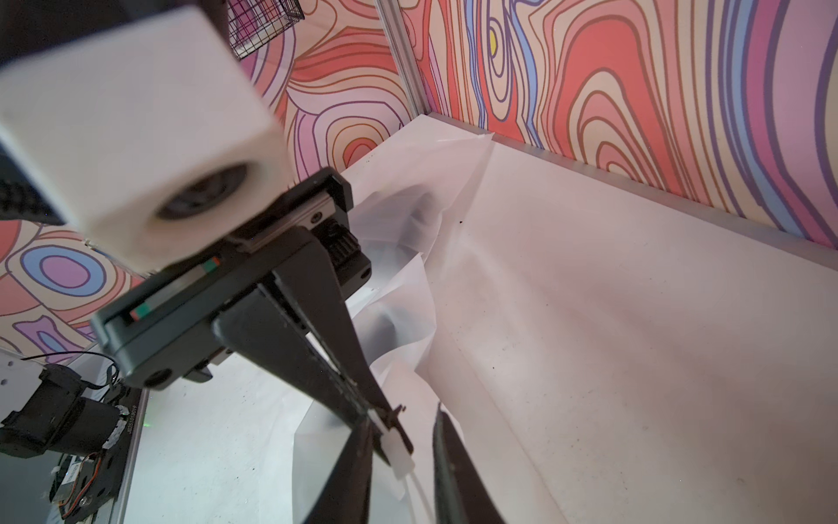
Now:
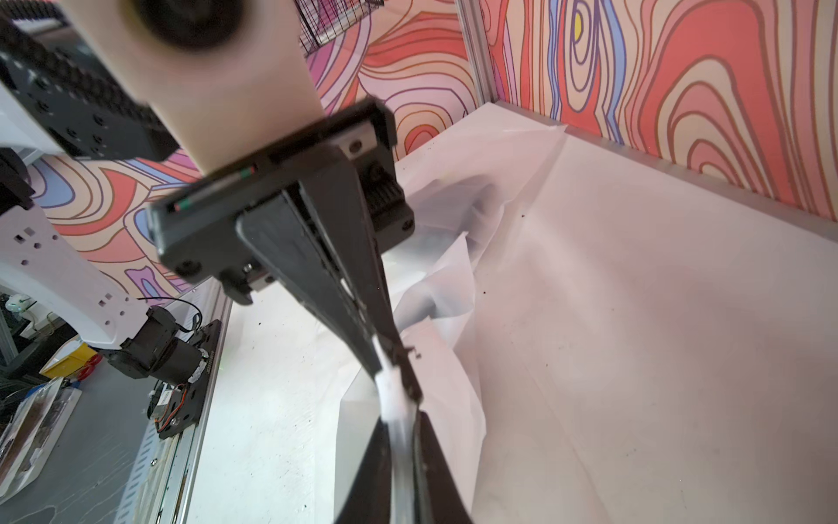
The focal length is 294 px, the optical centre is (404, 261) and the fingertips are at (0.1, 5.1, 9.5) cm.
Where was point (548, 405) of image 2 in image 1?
[498, 408]
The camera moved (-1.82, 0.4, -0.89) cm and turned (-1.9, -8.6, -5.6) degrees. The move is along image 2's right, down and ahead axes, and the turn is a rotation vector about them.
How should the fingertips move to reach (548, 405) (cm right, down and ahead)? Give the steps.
Match in image 1: (498, 408)
Lens distortion: small
With the camera's turn undone = (498, 408) rotated by (1.9, 8.6, 5.6) degrees = (532, 415)
Shift in x = 532 - 548 = -16 px
Pixels from centre = 532 - 404 = 128 px
Depth = (focal length * move right - pixels from centre * move ahead) / shift = (294 * (-1.82) - 128 * (-0.89)) / (-16) = (-535.08 - (-113.92)) / (-16) = -421.16 / (-16) = 26.3 cm
Right of the camera ≈ 12.9 cm
Down from the camera ≈ 12.0 cm
Offset = (right, down, depth) - fingertips = (12.9, 12.0, 26.3) - (0.1, 5.1, 9.5) = (12.8, 6.9, 16.8) cm
Between the fingers? no
